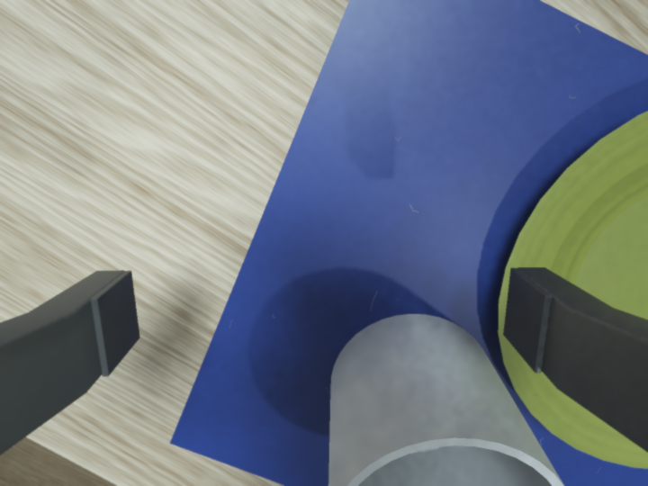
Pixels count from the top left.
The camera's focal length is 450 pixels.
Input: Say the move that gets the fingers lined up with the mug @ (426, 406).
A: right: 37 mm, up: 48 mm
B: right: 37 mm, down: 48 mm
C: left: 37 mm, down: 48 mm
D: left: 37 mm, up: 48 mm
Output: B
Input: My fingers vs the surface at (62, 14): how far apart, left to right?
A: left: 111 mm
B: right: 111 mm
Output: A
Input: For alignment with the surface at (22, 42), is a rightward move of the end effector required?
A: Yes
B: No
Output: B
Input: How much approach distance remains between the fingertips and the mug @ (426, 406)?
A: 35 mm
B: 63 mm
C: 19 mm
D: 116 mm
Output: C
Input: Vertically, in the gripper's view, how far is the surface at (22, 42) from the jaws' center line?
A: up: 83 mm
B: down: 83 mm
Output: A
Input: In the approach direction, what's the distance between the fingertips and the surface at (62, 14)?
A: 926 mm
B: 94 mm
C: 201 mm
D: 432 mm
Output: B
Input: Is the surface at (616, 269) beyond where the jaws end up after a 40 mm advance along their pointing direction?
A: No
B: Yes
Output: B
